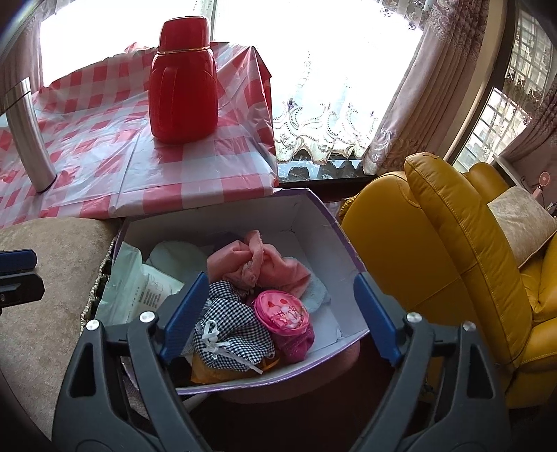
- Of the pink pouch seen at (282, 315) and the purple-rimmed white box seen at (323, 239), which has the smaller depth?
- The pink pouch is nearer the lens.
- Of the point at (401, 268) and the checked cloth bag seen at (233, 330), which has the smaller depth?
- The checked cloth bag seen at (233, 330) is nearer the lens.
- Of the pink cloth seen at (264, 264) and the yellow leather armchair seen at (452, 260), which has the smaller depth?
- The pink cloth is nearer the lens.
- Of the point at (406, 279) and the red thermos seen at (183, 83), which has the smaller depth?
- The red thermos seen at (183, 83) is nearer the lens.
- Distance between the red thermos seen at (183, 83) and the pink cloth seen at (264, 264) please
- Roughly 0.293 meters.
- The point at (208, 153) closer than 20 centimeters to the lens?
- no
